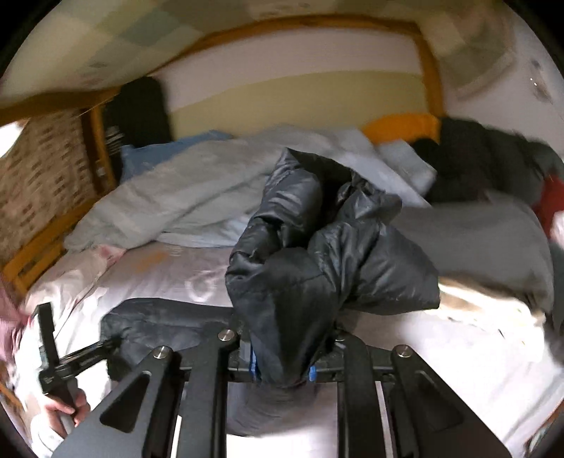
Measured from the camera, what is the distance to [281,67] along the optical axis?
33.08 inches

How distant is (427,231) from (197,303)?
47.1 cm

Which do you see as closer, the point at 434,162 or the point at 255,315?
the point at 255,315

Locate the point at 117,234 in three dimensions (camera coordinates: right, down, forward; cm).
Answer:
(-68.2, -1.9, 72.9)

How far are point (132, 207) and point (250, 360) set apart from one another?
35.14 inches

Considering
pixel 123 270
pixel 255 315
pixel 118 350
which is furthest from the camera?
pixel 123 270

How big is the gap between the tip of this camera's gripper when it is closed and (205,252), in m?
0.569

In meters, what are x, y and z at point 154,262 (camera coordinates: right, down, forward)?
(-0.420, 0.079, 0.637)

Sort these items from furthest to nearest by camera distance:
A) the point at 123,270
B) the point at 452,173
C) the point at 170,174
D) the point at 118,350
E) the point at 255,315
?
the point at 170,174 > the point at 123,270 > the point at 452,173 > the point at 118,350 > the point at 255,315

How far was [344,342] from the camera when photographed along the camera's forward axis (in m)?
0.078

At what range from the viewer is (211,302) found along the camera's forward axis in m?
0.446

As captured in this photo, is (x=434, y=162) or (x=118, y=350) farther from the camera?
(x=434, y=162)

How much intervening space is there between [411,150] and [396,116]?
0.968 ft

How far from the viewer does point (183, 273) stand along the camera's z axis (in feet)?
1.851

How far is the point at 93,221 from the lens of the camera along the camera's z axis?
726 millimetres

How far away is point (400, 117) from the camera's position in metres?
0.828

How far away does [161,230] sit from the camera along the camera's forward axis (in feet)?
2.373

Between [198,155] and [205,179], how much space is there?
6.22 inches

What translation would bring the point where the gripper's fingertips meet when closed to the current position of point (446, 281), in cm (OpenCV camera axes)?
(25.3, 2.9, 12.7)

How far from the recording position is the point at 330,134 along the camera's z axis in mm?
791

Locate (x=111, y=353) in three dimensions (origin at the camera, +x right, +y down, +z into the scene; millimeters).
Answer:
(-263, 180, 226)

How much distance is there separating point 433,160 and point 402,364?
0.888 meters

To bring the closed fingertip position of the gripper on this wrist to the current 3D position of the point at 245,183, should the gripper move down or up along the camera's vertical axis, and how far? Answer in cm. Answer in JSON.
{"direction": "up", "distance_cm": 22.7}

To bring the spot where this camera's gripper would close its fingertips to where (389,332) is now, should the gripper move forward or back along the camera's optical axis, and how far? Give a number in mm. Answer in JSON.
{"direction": "forward", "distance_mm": 164}

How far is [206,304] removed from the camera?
44.1 centimetres

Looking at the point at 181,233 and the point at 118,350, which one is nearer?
the point at 118,350

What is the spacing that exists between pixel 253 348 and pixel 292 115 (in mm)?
1108
